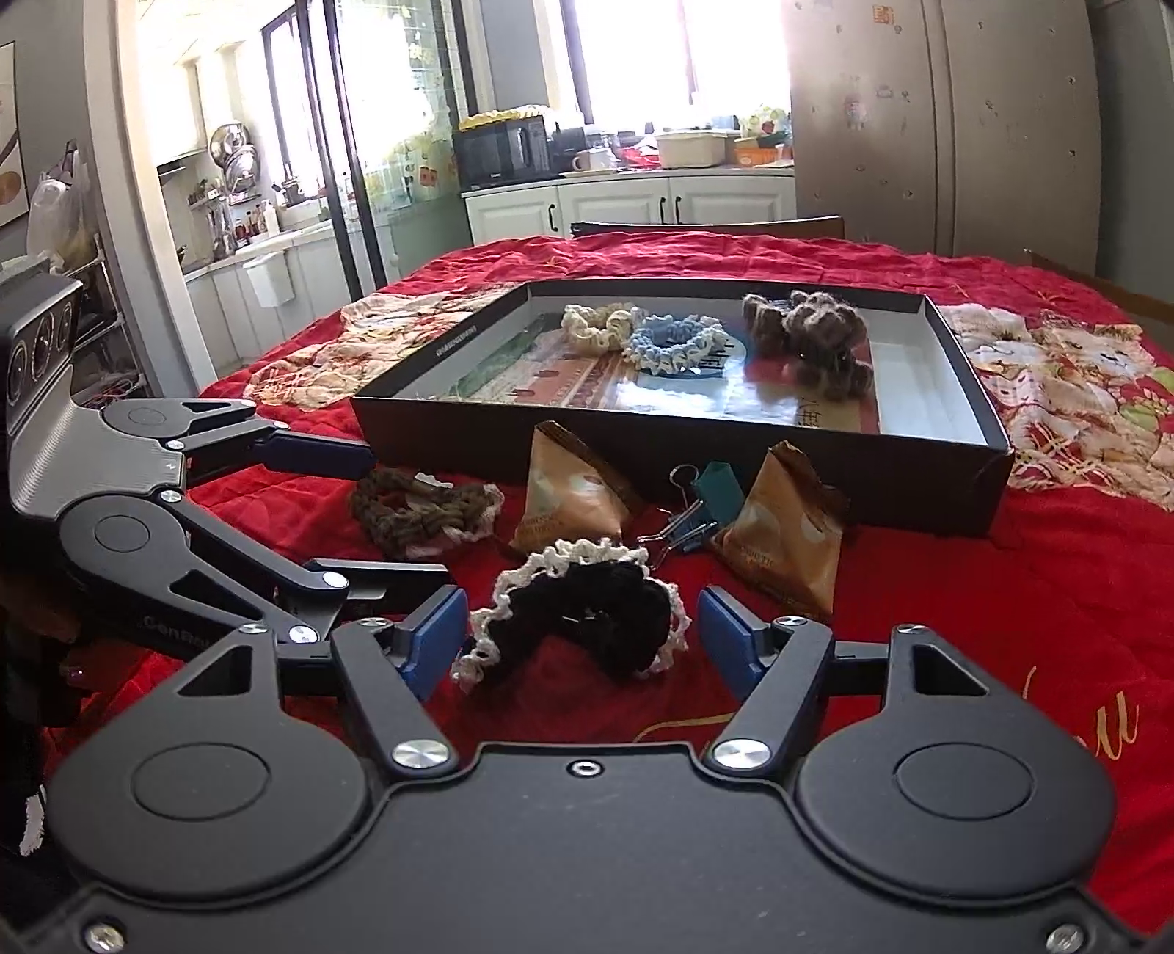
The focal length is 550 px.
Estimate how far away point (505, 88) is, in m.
2.086
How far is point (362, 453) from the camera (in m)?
0.242
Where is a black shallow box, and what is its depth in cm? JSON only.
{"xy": [935, 472], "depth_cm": 17.4}
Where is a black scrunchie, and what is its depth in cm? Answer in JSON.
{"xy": [605, 607], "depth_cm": 13.5}
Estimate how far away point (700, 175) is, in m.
1.660
